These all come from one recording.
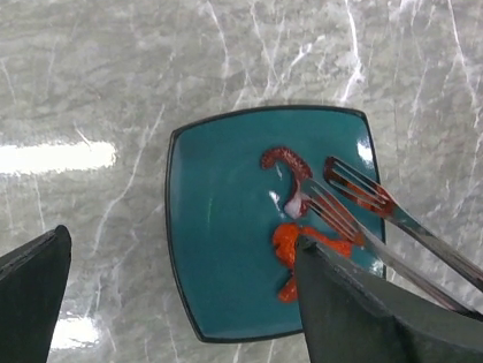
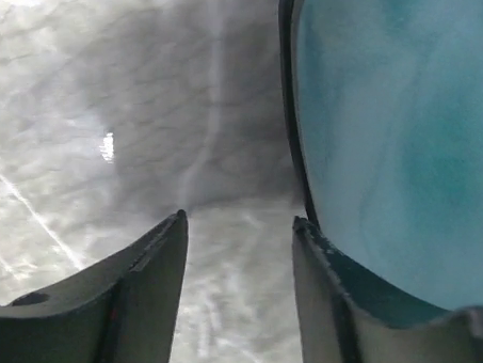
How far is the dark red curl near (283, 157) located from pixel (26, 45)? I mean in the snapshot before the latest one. The distance is about 8.6 inches.
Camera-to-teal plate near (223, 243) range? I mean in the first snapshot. It's about 14.2 inches away.
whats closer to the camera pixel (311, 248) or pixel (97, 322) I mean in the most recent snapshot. That would be pixel (97, 322).
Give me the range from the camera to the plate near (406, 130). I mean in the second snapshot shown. Maybe 5.7 inches.
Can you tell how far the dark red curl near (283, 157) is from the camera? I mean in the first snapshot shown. Looks like 14.7 inches.
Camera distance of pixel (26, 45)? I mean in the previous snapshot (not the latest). 13.0 inches or so.
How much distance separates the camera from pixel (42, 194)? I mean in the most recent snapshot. Estimated at 5.8 inches.
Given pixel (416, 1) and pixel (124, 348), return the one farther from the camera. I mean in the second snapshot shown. Farther: pixel (416, 1)
